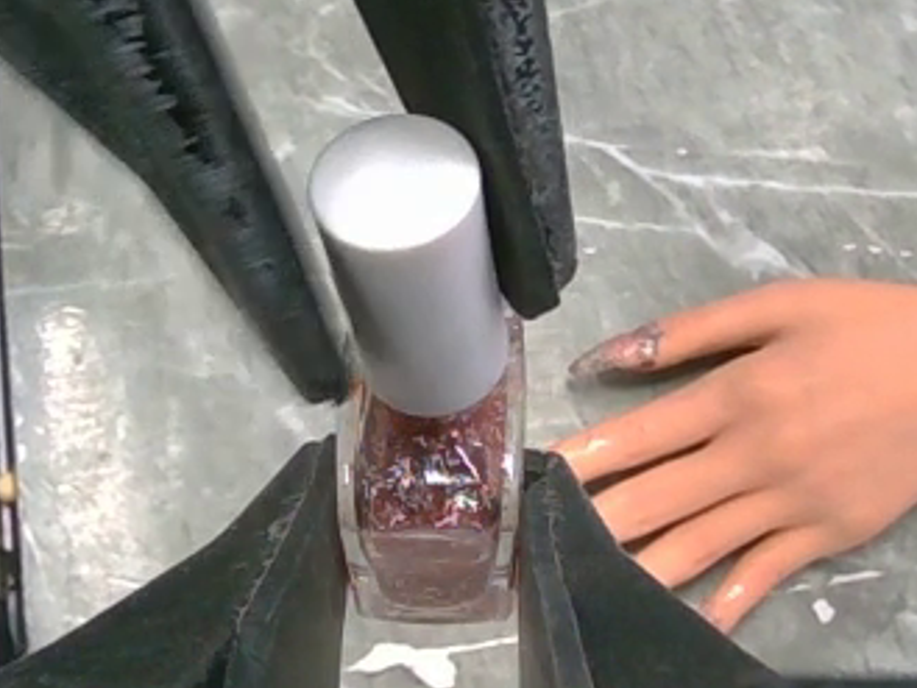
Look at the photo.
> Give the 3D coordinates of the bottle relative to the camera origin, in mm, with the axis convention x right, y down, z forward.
(-5, 11, 127)
